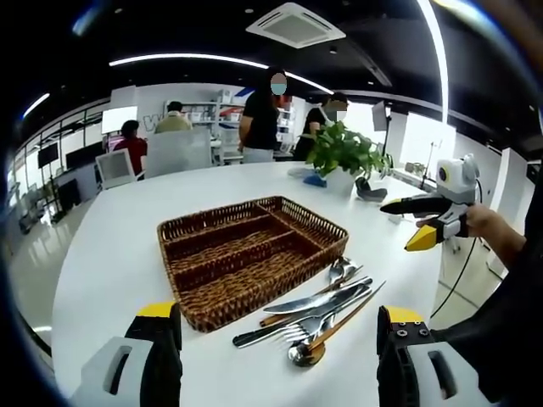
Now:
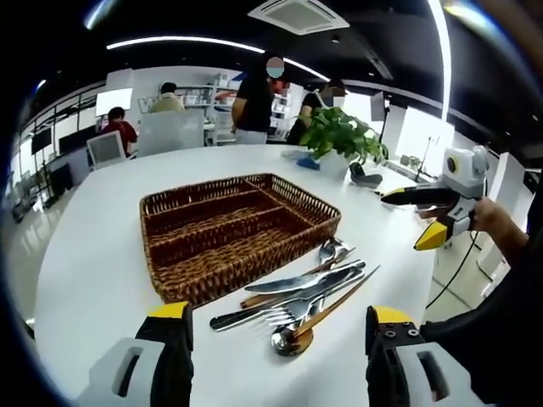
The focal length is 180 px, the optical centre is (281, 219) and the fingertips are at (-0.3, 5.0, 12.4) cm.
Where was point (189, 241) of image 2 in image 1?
[209, 267]
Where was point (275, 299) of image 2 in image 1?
[290, 318]
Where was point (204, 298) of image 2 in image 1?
[227, 319]
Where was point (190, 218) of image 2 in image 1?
[207, 243]
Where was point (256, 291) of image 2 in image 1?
[273, 311]
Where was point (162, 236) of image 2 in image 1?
[181, 261]
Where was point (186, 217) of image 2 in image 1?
[202, 243]
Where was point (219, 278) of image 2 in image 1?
[240, 302]
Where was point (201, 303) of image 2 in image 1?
[224, 323]
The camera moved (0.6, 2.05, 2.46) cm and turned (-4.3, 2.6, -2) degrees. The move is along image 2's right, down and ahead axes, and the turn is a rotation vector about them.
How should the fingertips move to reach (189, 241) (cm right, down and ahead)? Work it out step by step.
In image 1: (209, 267)
Lens distortion: too large to triangulate
Depth ≈ 23.4 cm
Right of the camera ≈ -13.3 cm
Down from the camera ≈ 3.2 cm
From the fingertips = (right, down, depth) - fingertips = (-13.3, 3.2, 23.4) - (-0.3, 5.0, 12.4) = (-13.0, -1.8, 11.0) cm
Is that point where the fingertips would close? no
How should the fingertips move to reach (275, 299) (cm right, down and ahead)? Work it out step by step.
In image 1: (290, 318)
Lens distortion: too large to triangulate
Depth ≈ 21.7 cm
Right of the camera ≈ -0.8 cm
Down from the camera ≈ 10.5 cm
From the fingertips = (right, down, depth) - fingertips = (-0.8, 10.5, 21.7) - (-0.3, 5.0, 12.4) = (-0.5, 5.5, 9.3) cm
Is that point where the fingertips would close? no
